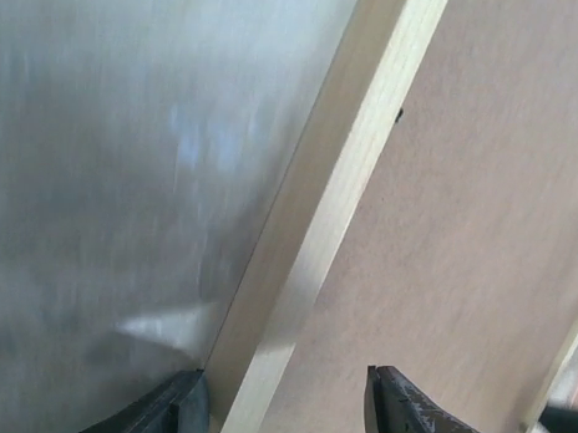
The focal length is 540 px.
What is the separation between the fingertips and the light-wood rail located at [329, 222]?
about 44 mm
